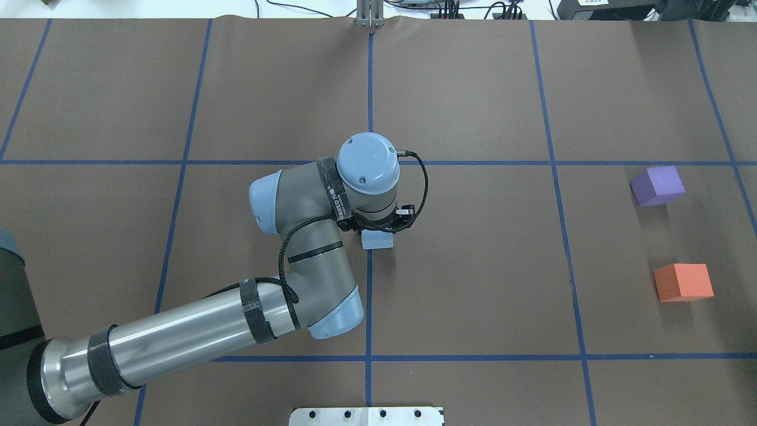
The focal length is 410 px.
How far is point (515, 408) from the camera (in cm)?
73.2
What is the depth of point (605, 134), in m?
0.932
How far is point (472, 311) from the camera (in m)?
0.790
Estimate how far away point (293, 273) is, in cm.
52.7
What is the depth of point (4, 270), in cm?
46.5
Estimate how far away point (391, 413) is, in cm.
71.4
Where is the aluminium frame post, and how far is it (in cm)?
(369, 13), 99.1 cm
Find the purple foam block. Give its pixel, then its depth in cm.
(654, 185), 82.3 cm
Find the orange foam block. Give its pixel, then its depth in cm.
(675, 282), 76.1 cm
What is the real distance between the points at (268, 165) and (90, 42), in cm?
56.8
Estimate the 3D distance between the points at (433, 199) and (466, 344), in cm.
29.5
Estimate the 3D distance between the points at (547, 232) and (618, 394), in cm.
31.5
